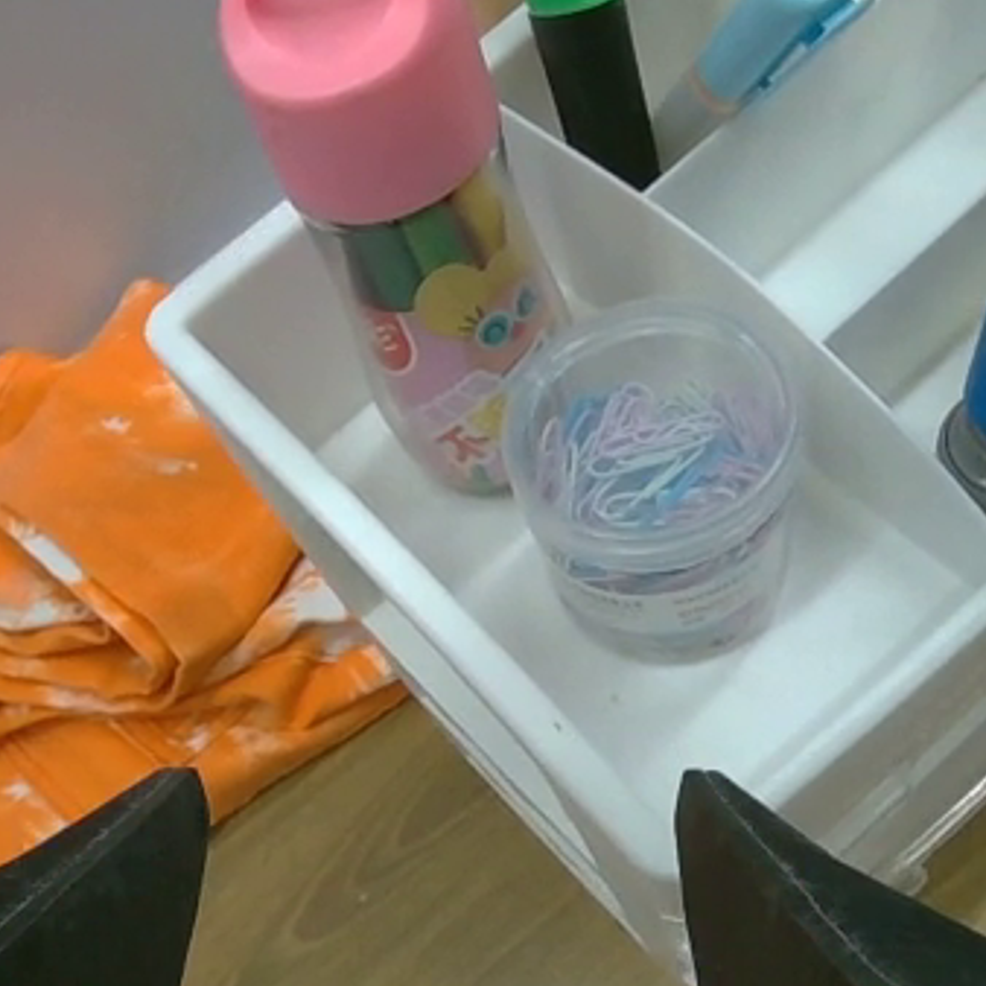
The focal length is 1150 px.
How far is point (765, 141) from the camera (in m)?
0.261
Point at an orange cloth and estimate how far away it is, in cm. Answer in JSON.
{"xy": [118, 622], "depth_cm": 45.4}
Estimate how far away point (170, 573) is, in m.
0.470
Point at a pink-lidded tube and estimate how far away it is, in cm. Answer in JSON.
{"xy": [345, 33], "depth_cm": 18.2}
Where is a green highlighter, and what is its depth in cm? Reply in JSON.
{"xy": [567, 33], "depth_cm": 25.0}
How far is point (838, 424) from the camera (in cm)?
24.4
